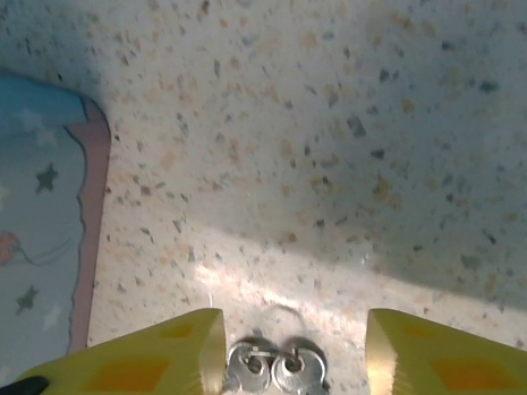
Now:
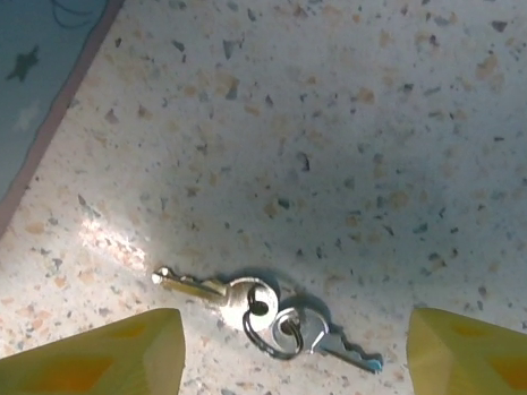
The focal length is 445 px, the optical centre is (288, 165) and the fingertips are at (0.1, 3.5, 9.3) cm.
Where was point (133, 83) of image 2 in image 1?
[126, 262]
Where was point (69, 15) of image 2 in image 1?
[49, 255]
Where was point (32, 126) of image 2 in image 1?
[62, 317]
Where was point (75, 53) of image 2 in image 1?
[75, 262]
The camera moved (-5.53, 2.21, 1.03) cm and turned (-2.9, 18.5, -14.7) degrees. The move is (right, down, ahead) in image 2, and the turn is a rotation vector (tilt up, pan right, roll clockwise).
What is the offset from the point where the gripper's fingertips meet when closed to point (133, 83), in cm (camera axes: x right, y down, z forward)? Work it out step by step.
In image 1: (126, 262)
Lens distortion: small
Without the rotation = (126, 262) rotated by (2.9, -18.5, 14.7) degrees = (-84, 183)
Shift in x = -84 - 133 = -217 px
Pixels from centre = -84 - 288 = -372 px
Depth = (focal length × move right - pixels from centre × move ahead) / shift = (445 × (-5.53) - (-372) × 1.03) / (-217) = (-2460.85 - (-383.16)) / (-217) = -2077.69 / (-217) = 9.6 cm
Right of the camera = (x - centre x) × depth / focal length = (133 - 288) × 9.6 / 445 = -3.3 cm
Down from the camera = (y - centre y) × depth / focal length = (83 - 165) × 9.6 / 445 = -1.8 cm
From the fingertips = (right, down, depth) - fingertips = (-3.3, -1.8, 9.6) - (0.1, 3.5, 9.3) = (-3.4, -5.3, 0.3) cm
Would closing now pinch that exact spot? no
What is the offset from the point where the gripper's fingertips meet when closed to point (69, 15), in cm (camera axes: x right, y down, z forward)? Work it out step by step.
In image 1: (49, 255)
Lens distortion: small
Without the rotation = (49, 255) rotated by (2.9, -18.5, 14.7) degrees = (-200, 151)
Shift in x = -200 - 69 = -269 px
Pixels from centre = -200 - 288 = -488 px
Depth = (focal length × move right - pixels from centre × move ahead) / shift = (445 × (-5.53) - (-488) × 1.03) / (-269) = (-2460.85 - (-502.64)) / (-269) = -1958.21 / (-269) = 7.3 cm
Right of the camera = (x - centre x) × depth / focal length = (69 - 288) × 7.3 / 445 = -3.6 cm
Down from the camera = (y - centre y) × depth / focal length = (15 - 165) × 7.3 / 445 = -2.5 cm
From the fingertips = (right, down, depth) - fingertips = (-3.6, -2.5, 7.3) - (0.1, 3.5, 9.3) = (-3.7, -6.0, -2.0) cm
Would closing now pinch that exact spot? no
